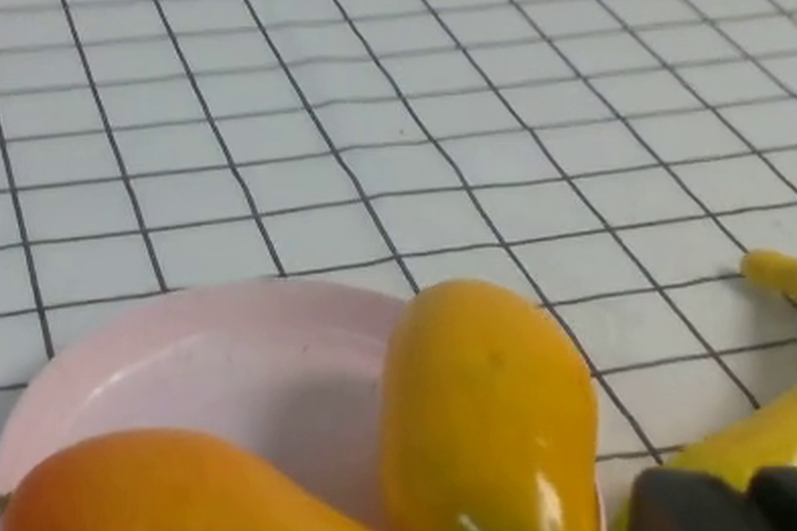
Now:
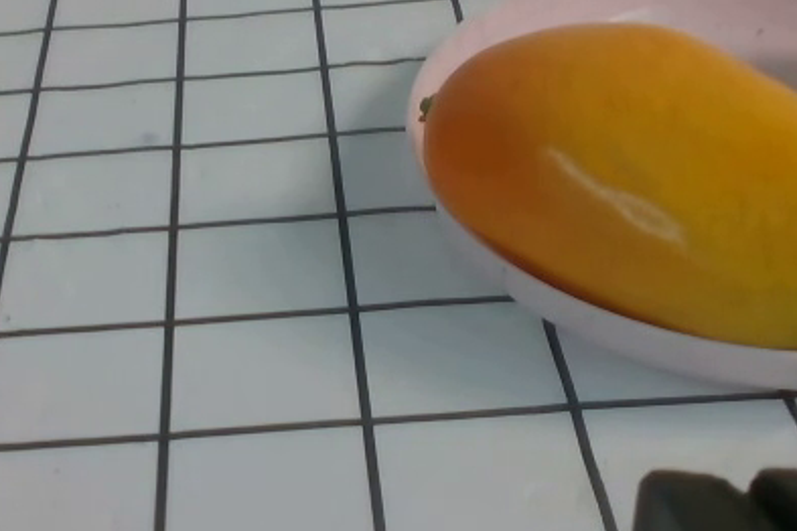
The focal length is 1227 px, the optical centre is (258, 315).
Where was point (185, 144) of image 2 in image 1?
out of view
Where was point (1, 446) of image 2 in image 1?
out of view
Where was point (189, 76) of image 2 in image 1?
out of view
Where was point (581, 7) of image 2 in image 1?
[152, 336]
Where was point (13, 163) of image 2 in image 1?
out of view
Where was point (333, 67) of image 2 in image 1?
out of view
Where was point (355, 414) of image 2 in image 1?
out of view
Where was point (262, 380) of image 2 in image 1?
out of view
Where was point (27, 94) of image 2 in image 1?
out of view
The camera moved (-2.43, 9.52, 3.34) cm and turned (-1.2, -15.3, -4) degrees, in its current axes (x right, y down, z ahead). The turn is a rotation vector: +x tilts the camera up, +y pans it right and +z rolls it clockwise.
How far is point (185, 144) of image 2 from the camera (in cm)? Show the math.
Same point in image 1: out of view, so can't triangulate
Estimated depth ≈ 36.9 cm
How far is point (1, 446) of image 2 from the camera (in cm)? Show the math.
Same point in image 1: out of view, so can't triangulate
Estimated depth ≈ 28.6 cm
